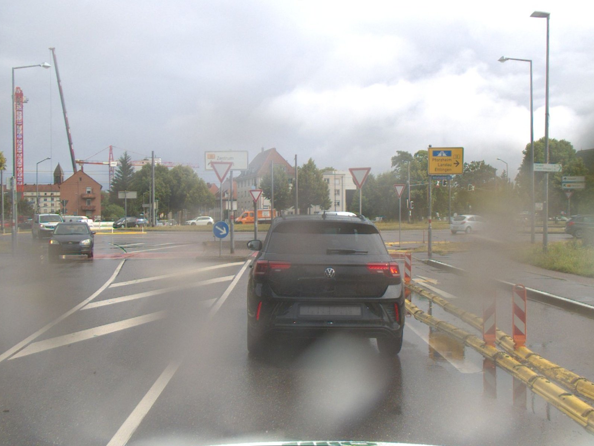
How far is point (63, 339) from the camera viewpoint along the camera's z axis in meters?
7.81

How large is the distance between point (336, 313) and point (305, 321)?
1.23 feet

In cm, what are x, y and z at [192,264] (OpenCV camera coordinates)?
(-342, 129, 1972)

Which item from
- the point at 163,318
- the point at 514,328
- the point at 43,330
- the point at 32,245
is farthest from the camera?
the point at 32,245

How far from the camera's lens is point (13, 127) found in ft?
108

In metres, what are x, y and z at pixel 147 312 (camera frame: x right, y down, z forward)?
(-2.43, 1.39, 9.78)

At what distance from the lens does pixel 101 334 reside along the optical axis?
8.01 m

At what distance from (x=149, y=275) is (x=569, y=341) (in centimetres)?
1198

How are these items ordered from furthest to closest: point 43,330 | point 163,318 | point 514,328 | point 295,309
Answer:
point 163,318
point 43,330
point 514,328
point 295,309

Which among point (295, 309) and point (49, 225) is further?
point (49, 225)

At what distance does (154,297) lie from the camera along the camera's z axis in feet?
38.4

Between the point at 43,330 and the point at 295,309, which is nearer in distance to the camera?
the point at 295,309

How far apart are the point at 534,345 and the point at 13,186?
25.9 metres

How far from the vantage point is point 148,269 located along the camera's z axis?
61.0 ft

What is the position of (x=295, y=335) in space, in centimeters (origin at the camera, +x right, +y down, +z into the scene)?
(-2, 111, 621)

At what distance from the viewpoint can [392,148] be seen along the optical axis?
25725mm

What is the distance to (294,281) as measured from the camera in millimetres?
6278

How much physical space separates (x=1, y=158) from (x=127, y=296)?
90.7 feet

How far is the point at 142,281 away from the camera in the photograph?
15097 millimetres

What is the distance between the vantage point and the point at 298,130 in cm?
2110

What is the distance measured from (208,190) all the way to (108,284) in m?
7.04

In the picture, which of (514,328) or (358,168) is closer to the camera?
(514,328)

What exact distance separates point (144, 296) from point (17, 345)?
177 inches
